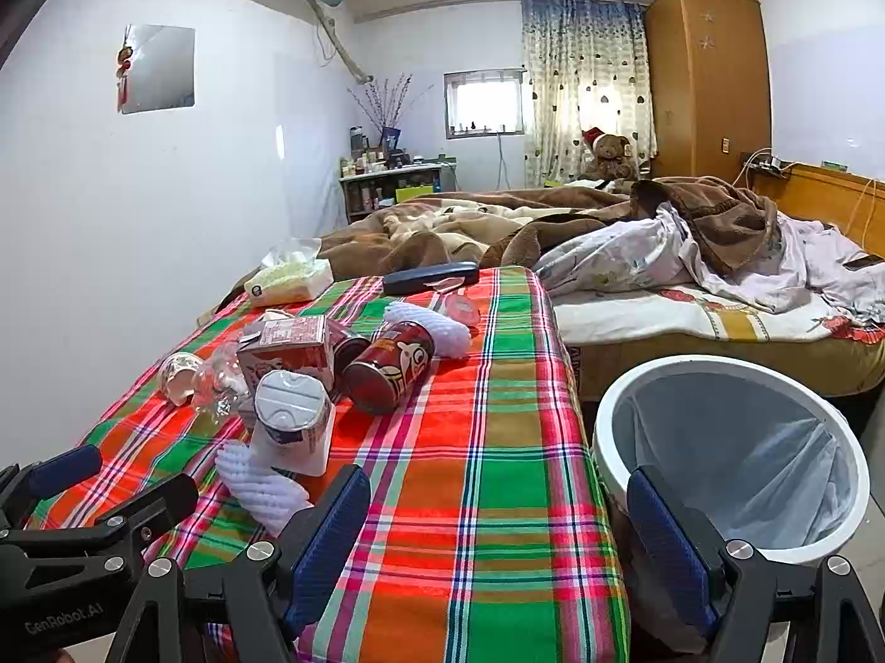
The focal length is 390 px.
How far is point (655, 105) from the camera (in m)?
2.055
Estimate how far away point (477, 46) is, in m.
2.076
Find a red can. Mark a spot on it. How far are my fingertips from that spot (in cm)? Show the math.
Where the fingertips would meet: pixel (496, 478), depth ≈ 12.9 cm
Red can: pixel (376, 381), depth ≈ 29.3 cm
Ahead = object depth - fingertip depth = 29.3 - 12.9 = 16.4 cm
Right of the fingertips ≈ -9.2 cm
Down from the fingertips ≈ -2.9 cm
Total distance = √(ahead² + right² + down²) = √(16.4² + (-9.2)² + (-2.9)²) = 19.0 cm
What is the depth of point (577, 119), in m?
2.275
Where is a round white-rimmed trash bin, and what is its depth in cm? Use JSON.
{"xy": [750, 449], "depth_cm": 32.5}
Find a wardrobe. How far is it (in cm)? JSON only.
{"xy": [705, 96], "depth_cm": 148.7}
